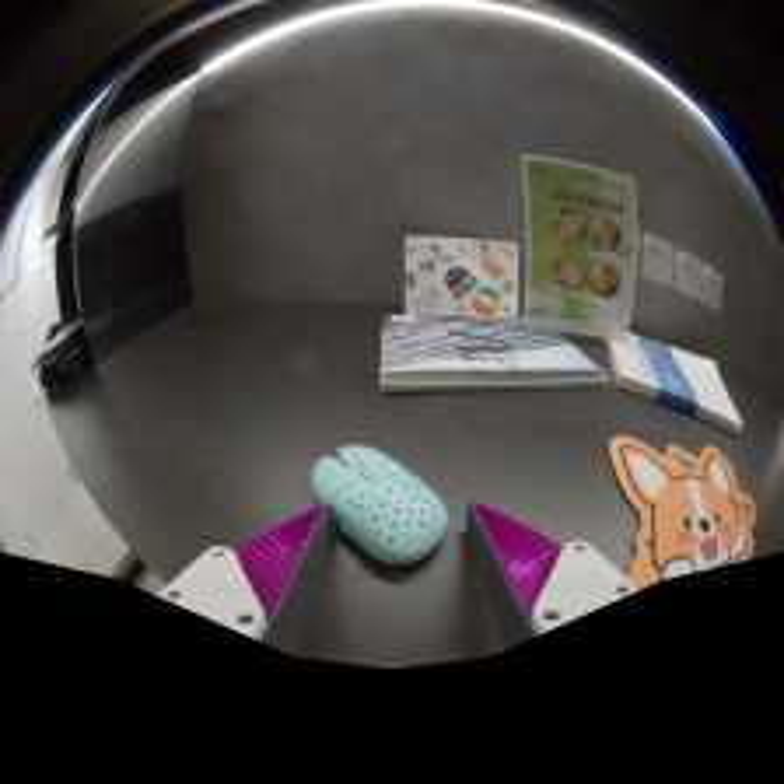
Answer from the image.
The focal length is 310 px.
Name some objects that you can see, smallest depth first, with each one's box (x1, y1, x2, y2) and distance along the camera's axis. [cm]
1. teal computer mouse: [312, 444, 448, 567]; 16.0 cm
2. green menu sign: [522, 154, 637, 336]; 36.9 cm
3. white book: [378, 315, 609, 392]; 39.9 cm
4. white illustrated card: [402, 234, 518, 318]; 51.6 cm

